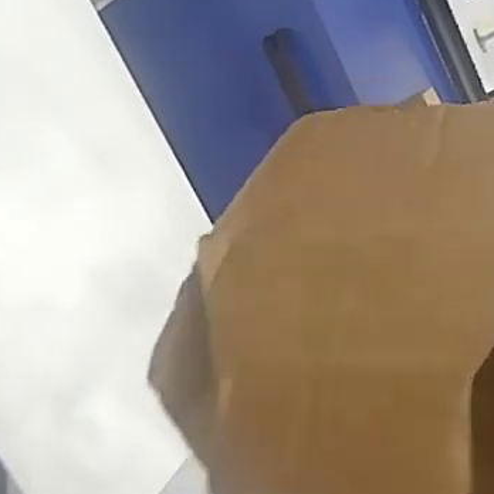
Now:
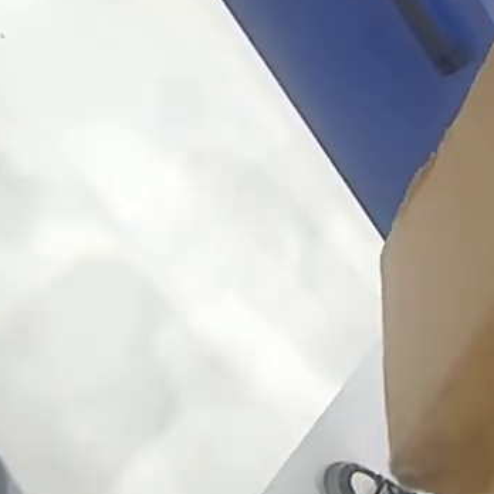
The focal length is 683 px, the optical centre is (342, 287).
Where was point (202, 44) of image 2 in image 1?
[97, 97]
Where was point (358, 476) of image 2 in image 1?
out of view
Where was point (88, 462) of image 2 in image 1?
out of view
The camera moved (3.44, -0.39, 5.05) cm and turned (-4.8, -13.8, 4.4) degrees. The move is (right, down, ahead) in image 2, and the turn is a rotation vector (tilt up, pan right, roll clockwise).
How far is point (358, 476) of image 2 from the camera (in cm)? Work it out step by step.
Match in image 1: out of view, so can't triangulate
Depth by eye ~ 141.4 cm
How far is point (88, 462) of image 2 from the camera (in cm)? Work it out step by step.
Match in image 1: out of view, so can't triangulate
Depth by eye ~ 37.7 cm
